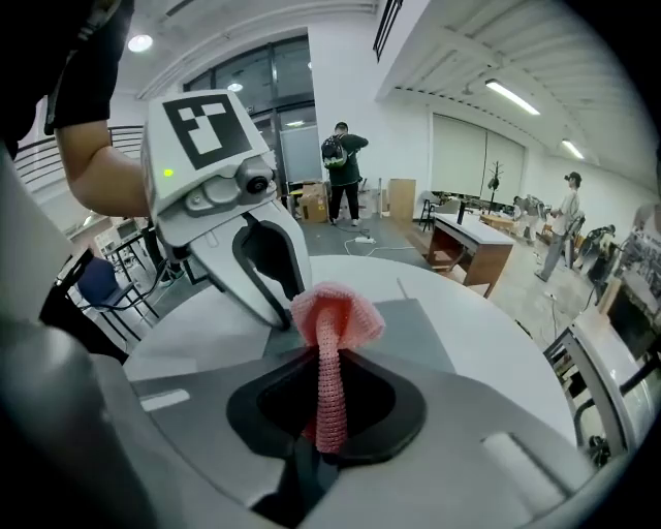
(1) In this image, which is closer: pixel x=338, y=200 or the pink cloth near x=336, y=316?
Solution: The nearer one is the pink cloth near x=336, y=316.
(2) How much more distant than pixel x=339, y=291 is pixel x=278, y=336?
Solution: It's 3 centimeters deeper.
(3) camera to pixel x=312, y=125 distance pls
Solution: 276 centimeters, roughly.
